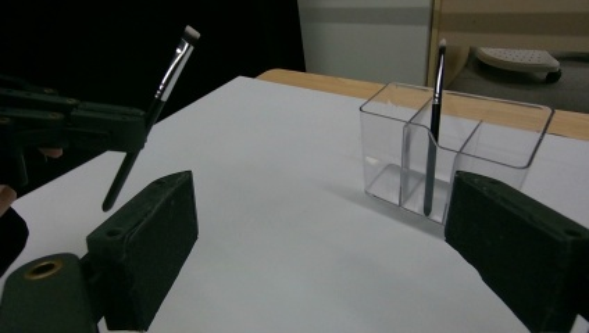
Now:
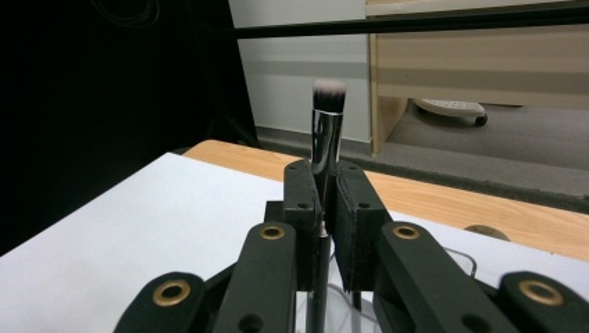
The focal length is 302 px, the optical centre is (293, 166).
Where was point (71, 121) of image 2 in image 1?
[143, 60]
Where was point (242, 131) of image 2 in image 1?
hidden
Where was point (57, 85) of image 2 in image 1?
[132, 25]
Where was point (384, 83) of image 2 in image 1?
[446, 31]
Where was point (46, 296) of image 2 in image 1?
[159, 168]
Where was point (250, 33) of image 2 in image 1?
out of view
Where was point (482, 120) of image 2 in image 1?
[555, 75]
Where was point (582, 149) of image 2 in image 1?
out of view
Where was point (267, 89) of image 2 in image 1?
[320, 38]
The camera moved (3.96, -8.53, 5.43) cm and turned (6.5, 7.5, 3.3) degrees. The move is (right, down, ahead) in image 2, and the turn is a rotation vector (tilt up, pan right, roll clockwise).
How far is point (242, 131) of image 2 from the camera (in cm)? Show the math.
Match in image 1: hidden, so can't triangulate
Depth ~ 161.0 cm
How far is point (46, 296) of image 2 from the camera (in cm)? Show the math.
Match in image 1: (159, 168)
Lens distortion: small
Without the rotation = (159, 168) rotated by (-6.5, -7.5, -3.3) degrees = (108, 213)
Disparity in y = 213 - 296 = -83 px
Pixels from centre = 213 - 166 = 47 px
Depth = (focal length * move down - pixels from centre * move ahead) / disparity = (302 * (-8.53) - 47 * 5.43) / (-83) = (-2576.06 - 255.21) / (-83) = -2831.27 / (-83) = 34.1 cm
